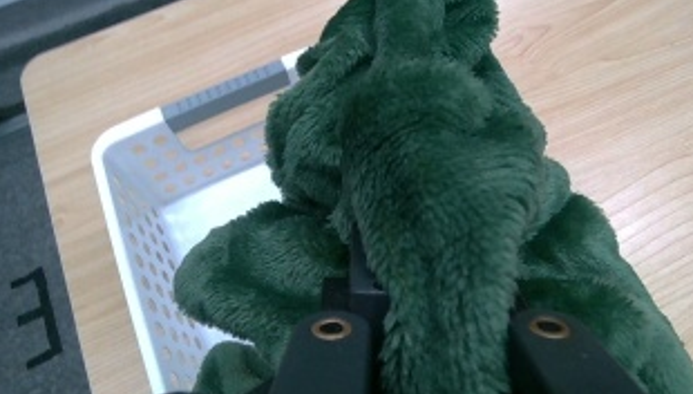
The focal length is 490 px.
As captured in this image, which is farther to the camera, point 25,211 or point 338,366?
point 25,211

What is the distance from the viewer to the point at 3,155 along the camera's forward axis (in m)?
1.16

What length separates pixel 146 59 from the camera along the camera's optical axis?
42.4 cm

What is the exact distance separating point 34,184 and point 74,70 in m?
0.84

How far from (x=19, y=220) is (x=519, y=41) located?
110.8cm

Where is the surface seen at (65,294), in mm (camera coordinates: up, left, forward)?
(-198, 568, 986)

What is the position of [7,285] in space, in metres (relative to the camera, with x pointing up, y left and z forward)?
(-0.184, 0.700, 1.008)

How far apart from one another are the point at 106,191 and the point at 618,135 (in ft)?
1.12

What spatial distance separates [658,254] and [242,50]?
0.35m

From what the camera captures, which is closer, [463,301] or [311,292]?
[463,301]

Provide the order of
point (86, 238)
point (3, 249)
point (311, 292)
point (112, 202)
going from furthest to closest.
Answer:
1. point (3, 249)
2. point (86, 238)
3. point (112, 202)
4. point (311, 292)

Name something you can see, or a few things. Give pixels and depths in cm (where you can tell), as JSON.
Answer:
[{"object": "basket", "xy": [137, 218], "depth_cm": 29.8}, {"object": "toy", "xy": [432, 180]}]

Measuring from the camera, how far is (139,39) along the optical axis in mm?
436

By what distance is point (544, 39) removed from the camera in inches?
15.59

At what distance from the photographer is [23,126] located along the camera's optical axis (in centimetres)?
118.6

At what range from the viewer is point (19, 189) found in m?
1.11

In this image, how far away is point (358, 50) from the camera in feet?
0.40

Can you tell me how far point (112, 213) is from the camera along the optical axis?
26.8cm
